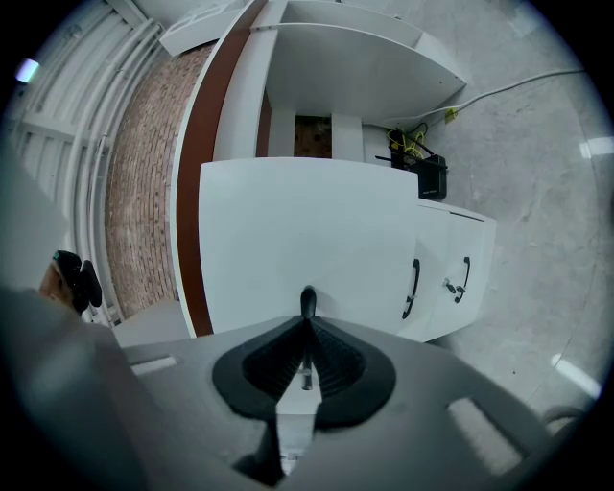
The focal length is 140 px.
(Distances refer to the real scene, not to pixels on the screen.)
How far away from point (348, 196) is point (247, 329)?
0.107 m

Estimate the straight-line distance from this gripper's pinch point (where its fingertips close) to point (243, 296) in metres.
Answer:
0.046

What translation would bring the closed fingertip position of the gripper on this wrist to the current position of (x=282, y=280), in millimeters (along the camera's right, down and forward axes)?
(-11, -24, 7)

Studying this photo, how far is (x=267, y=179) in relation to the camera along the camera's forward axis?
10.6 centimetres

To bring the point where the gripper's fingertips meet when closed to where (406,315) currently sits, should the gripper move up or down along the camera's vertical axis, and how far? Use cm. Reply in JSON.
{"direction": "down", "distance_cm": 8.2}

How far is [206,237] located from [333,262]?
0.107 meters

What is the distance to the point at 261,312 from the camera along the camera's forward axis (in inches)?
4.54

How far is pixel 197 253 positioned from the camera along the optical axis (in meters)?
0.192

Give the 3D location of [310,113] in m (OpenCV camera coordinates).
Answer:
(0.028, -0.649, 0.583)

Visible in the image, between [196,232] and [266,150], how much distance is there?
0.553 m

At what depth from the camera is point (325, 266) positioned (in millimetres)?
115

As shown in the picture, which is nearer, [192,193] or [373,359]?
[373,359]

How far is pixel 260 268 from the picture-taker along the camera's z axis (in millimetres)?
112

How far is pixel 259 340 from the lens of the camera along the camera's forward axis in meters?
0.063

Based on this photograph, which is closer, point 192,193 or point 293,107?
point 192,193

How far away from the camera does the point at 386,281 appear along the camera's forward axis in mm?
107

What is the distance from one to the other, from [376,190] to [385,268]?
0.060m

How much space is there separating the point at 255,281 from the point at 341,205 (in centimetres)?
8.8

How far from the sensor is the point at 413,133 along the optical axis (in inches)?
22.18

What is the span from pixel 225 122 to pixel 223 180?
201 millimetres

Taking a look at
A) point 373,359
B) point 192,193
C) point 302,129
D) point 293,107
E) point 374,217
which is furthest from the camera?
point 302,129

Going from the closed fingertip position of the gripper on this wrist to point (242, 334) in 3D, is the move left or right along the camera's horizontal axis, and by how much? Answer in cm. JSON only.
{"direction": "left", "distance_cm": 2.8}

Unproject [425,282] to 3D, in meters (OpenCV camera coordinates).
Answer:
(0.240, 0.077, 0.237)

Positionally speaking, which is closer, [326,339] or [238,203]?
[326,339]

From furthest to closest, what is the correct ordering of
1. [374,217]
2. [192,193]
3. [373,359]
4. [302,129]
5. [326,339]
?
[302,129] → [192,193] → [374,217] → [326,339] → [373,359]

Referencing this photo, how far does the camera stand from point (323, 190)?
10.9 cm

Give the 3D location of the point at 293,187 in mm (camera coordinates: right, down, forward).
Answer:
(-9, -43, 107)
